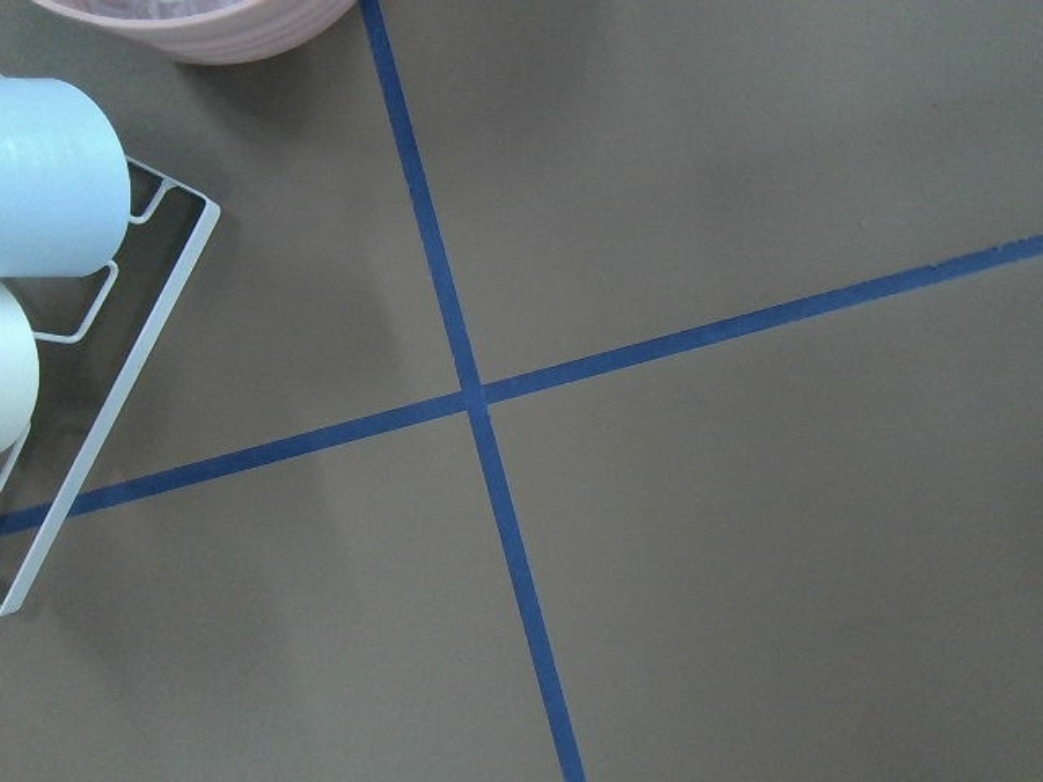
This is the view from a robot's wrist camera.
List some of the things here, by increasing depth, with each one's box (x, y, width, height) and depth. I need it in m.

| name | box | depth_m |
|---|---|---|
| white cup | [0, 78, 130, 199] | 0.270 |
| white cup | [0, 283, 39, 168] | 0.281 |
| pink bowl | [33, 0, 324, 64] | 0.309 |

